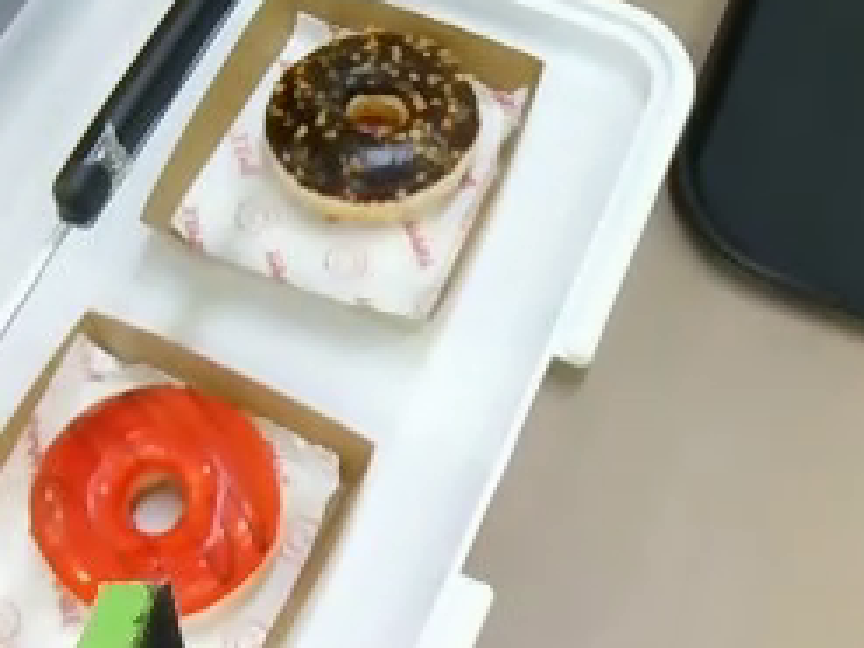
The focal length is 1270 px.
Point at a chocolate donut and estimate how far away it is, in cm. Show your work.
Location: (376, 113)
Opposite edges: (267, 126), (477, 126)
Apparent span = 477 - 267 = 210 px
Real span ≈ 9.0 cm
Distance from the camera = focal length · real span / apparent span = 1270 · 9.0 / 210 = 54.4 cm
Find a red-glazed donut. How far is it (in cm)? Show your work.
Location: (141, 439)
Opposite edges: (33, 500), (278, 500)
Apparent span = 278 - 33 = 245 px
Real span ≈ 9.2 cm
Distance from the camera = focal length · real span / apparent span = 1270 · 9.2 / 245 = 47.7 cm
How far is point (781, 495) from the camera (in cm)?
49.7
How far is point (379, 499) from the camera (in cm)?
48.8
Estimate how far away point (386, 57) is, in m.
0.560
